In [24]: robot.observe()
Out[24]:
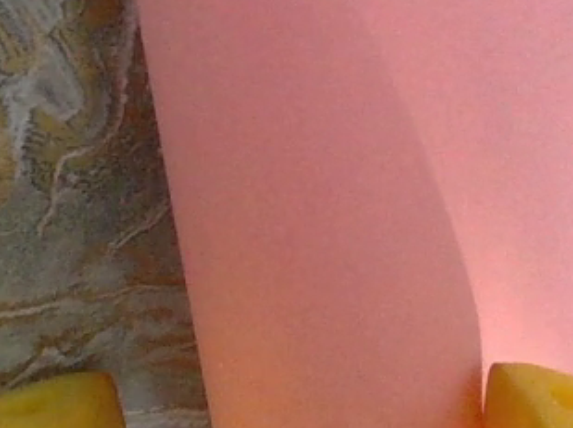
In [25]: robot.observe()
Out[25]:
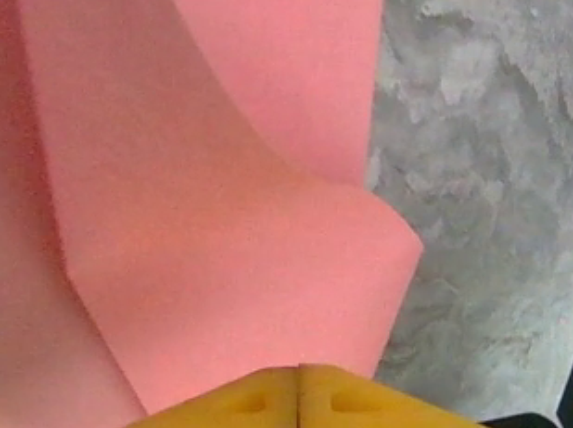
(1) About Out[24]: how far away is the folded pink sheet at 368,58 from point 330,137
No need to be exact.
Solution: That's roughly 1 cm.
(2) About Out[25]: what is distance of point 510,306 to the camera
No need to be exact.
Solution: Close to 23 cm.
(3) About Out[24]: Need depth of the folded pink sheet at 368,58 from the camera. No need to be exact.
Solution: It's roughly 9 cm from the lens.
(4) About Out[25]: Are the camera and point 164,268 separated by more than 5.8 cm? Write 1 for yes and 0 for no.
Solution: 1
